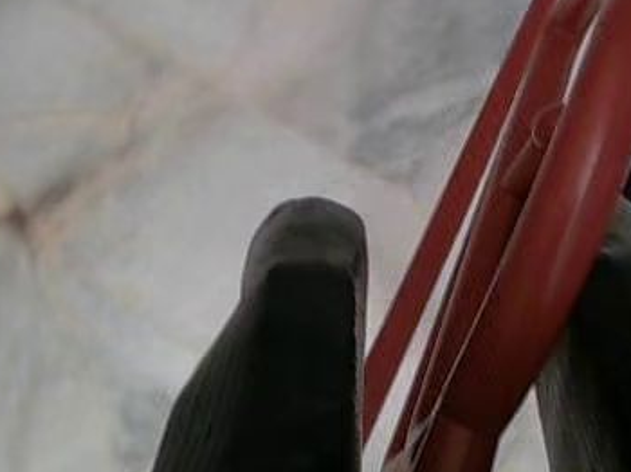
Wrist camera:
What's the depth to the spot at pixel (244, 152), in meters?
0.691 meters from the camera.

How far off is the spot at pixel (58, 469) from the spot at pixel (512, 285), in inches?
Somewhere around 33.0 inches.

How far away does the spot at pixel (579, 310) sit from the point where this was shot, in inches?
Its depth is about 2.6 inches.

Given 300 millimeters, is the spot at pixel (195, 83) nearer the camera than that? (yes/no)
no

